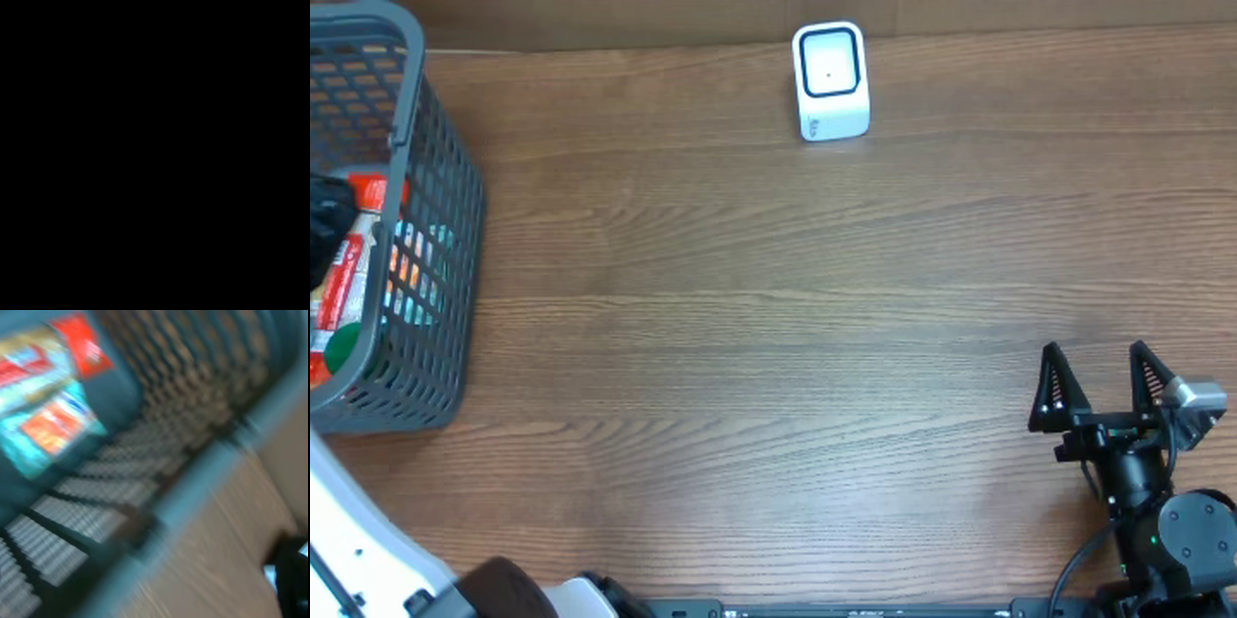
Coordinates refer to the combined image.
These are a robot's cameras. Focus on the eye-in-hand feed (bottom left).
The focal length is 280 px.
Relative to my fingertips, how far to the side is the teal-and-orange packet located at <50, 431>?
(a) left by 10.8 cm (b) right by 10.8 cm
(a) left by 10.8 cm
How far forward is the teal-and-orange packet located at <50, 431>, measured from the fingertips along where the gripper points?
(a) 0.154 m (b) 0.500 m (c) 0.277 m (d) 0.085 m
(c) 0.277 m
